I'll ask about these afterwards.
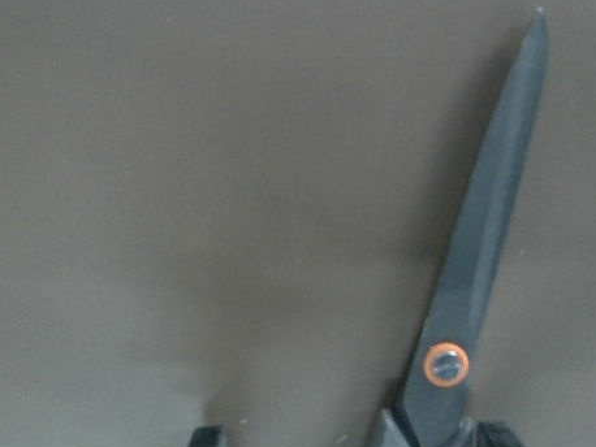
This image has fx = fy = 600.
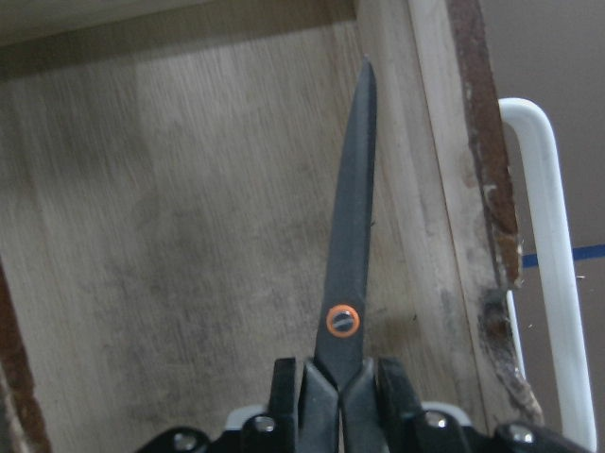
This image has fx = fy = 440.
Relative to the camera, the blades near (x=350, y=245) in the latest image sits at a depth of 5.3 inches.
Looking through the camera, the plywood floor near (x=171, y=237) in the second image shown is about 7.7 inches away.
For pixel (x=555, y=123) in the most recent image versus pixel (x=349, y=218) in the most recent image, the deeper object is pixel (x=555, y=123) in the most recent image.
